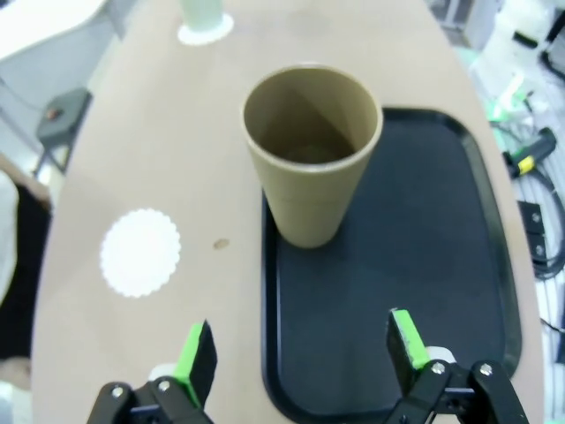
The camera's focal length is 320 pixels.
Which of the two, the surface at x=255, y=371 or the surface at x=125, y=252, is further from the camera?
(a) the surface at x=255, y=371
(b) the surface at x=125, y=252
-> (b)
